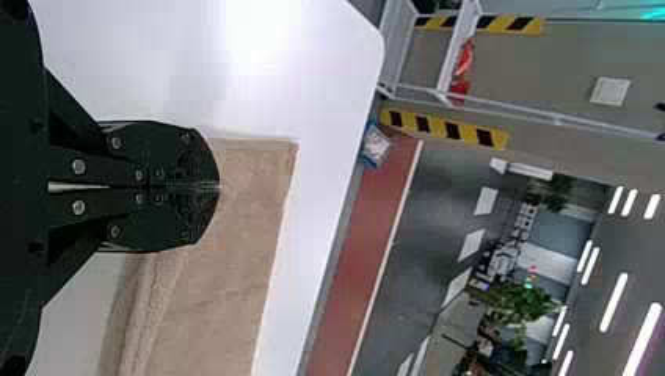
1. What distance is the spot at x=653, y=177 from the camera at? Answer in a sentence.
I'd estimate 153.2 cm.
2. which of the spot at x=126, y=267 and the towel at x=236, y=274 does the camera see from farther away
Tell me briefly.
The towel at x=236, y=274.
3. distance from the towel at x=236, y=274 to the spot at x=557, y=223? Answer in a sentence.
It comes to 1462.0 cm.
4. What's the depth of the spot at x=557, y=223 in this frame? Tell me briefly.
Around 1235.0 cm.
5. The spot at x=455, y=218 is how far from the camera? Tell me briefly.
513.7 cm, roughly.
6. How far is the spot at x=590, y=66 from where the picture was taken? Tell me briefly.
165.6 cm, roughly.
